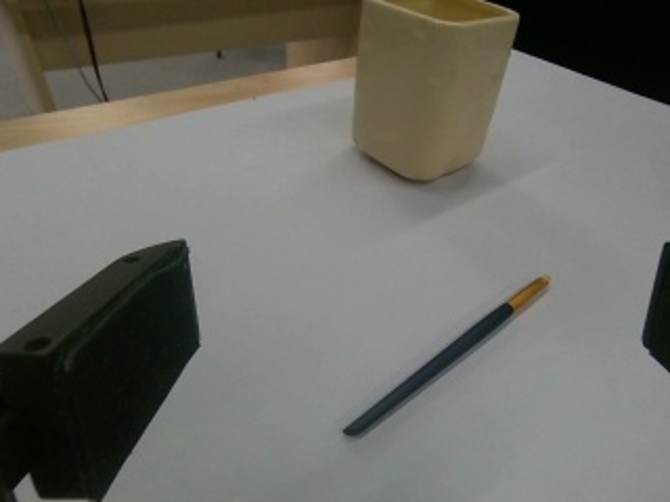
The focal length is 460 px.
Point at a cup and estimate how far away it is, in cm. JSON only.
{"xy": [432, 42], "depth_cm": 26.2}
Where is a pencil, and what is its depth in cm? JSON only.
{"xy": [482, 329], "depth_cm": 22.3}
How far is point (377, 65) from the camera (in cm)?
29.8
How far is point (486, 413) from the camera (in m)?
0.197
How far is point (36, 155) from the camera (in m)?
0.311
